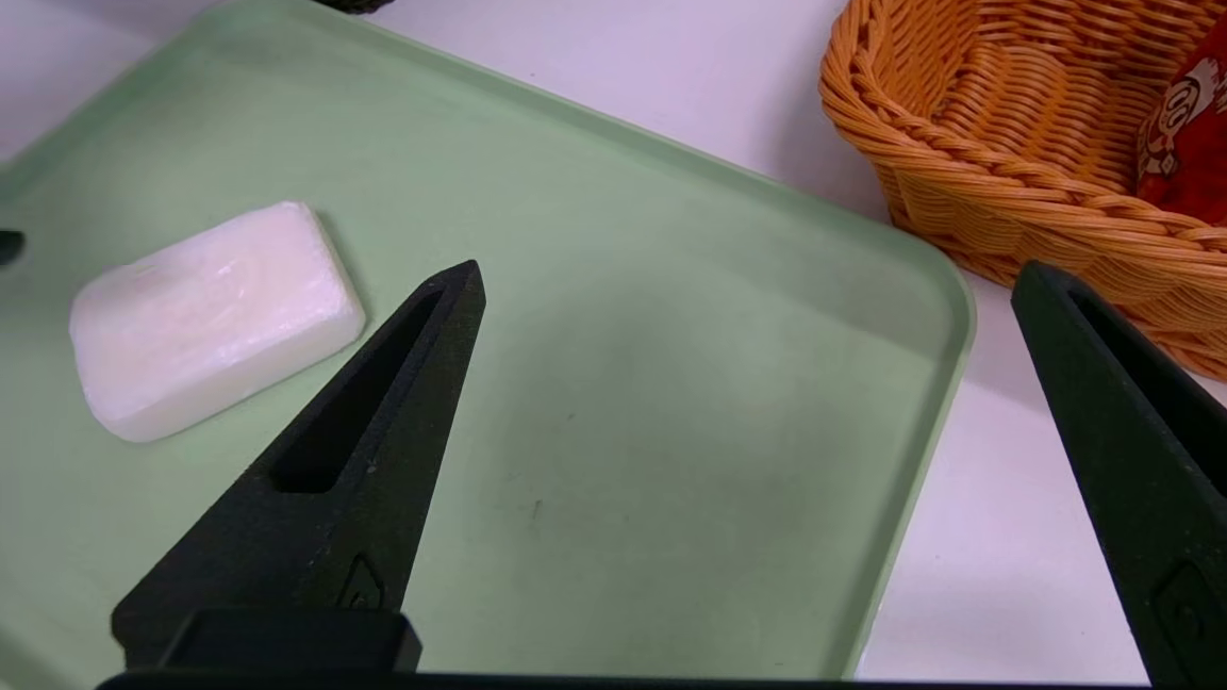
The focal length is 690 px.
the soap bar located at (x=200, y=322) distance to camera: 0.23 m
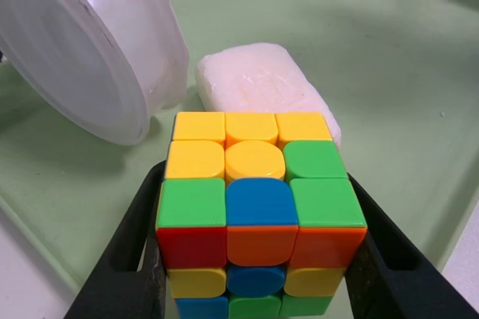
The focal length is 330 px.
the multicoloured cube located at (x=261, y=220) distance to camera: 0.09 m
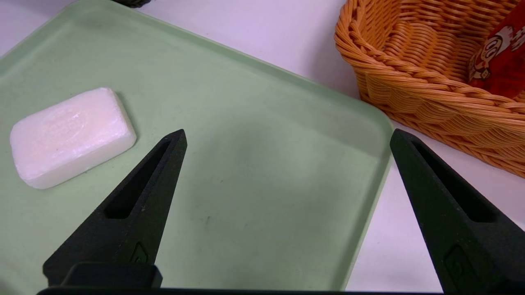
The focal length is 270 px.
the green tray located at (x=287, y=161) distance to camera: 0.23 m
